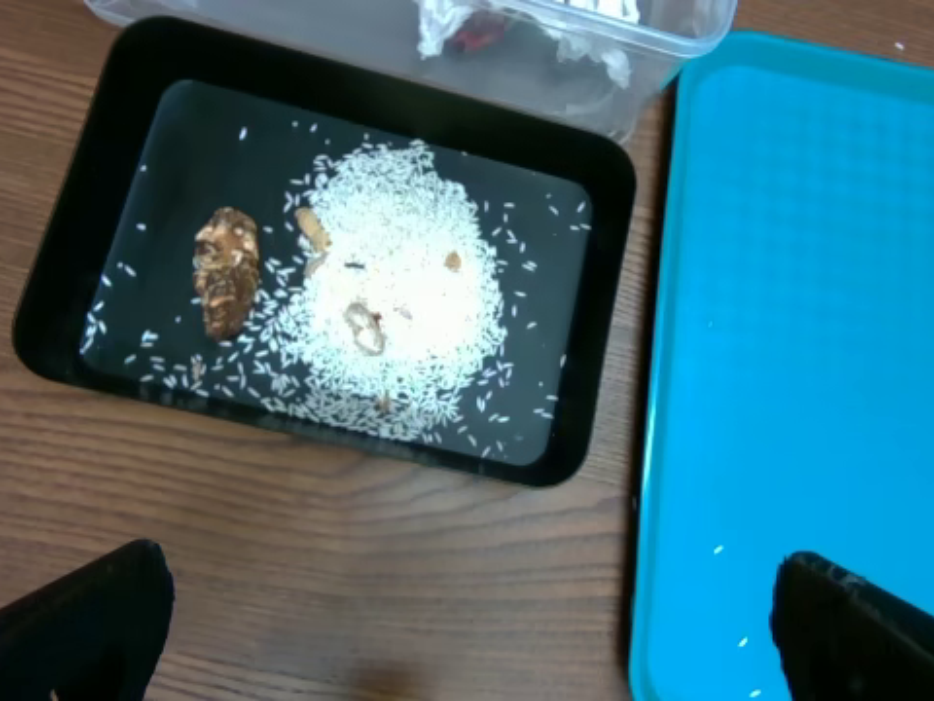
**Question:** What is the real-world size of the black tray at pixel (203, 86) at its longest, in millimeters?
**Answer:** 273 mm

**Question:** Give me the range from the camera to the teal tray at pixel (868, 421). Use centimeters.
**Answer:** 36.9 cm

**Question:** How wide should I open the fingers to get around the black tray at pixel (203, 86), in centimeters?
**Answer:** 18.9 cm

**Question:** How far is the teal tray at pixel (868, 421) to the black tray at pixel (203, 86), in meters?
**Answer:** 0.424 m

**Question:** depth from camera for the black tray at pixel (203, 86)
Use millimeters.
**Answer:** 343 mm

